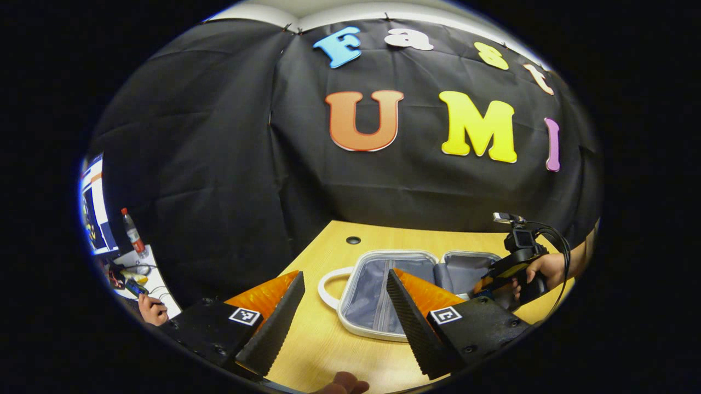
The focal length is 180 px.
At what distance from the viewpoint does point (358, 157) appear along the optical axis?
693mm

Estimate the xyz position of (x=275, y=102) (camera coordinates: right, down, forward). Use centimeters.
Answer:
(-37.3, -56.1, 69.8)

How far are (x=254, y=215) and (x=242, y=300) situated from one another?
773mm

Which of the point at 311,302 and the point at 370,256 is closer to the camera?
the point at 311,302

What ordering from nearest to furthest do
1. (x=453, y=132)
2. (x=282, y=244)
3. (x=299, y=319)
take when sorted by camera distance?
(x=299, y=319)
(x=453, y=132)
(x=282, y=244)

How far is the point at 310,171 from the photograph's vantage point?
2.481 ft

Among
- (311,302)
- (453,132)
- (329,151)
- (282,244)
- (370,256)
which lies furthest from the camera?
(282,244)

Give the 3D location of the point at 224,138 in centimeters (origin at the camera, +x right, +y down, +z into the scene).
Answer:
(-52.2, -29.3, 55.0)

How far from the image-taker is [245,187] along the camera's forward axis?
0.692 meters

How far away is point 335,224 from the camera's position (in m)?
0.747

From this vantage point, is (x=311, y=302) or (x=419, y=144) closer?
(x=311, y=302)

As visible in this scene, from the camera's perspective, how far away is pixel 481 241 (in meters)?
0.530

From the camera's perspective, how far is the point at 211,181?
55.0 centimetres

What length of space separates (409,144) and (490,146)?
35.3cm

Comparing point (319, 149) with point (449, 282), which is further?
point (319, 149)

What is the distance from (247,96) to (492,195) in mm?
1187

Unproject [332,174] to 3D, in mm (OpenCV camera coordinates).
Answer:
(-74, -124, 746)

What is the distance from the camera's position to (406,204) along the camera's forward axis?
687mm

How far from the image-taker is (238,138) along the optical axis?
0.610 m

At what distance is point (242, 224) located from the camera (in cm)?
69.9

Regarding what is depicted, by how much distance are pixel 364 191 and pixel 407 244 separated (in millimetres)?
302

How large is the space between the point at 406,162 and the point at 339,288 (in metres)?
0.546

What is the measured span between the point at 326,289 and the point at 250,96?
912 mm
